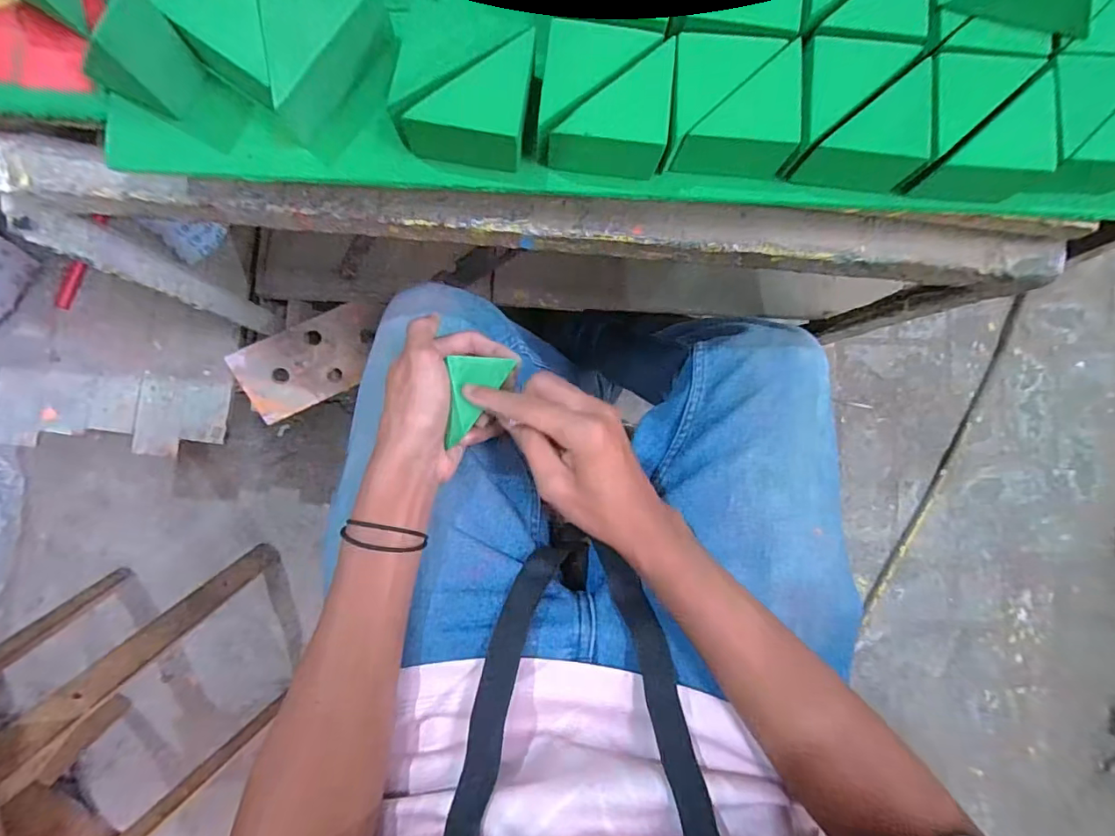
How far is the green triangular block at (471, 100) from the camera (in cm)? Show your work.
Edges: (515, 38), (514, 171)
Real size ≈ 6.7 cm
Size in the image = sqrt((515 - 514)^2 + (171 - 38)^2) = 133 px
Focal length ≈ 500 px
Depth = focal length * real size / size in the image = 500 * 6.7 / 133 = 25.2 cm
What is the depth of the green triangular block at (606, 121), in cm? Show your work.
Edges: (649, 53), (649, 178)
Real size ≈ 6.3 cm
Size in the image = 178 - 53 = 125 px
Depth = focal length * real size / size in the image = 500 * 6.3 / 125 = 25.2 cm
